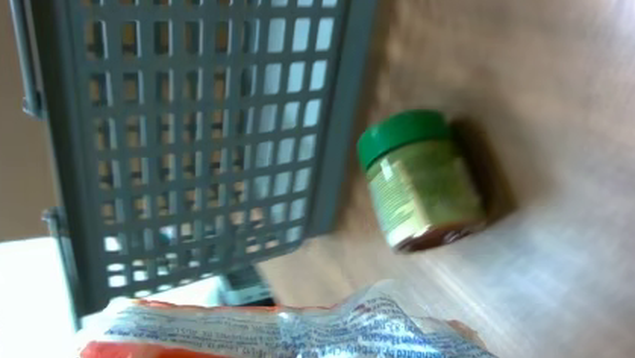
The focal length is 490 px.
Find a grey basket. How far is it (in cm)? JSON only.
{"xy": [193, 18], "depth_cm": 35.1}
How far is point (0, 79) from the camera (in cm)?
74.3
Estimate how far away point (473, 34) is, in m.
0.33
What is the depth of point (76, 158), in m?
0.36
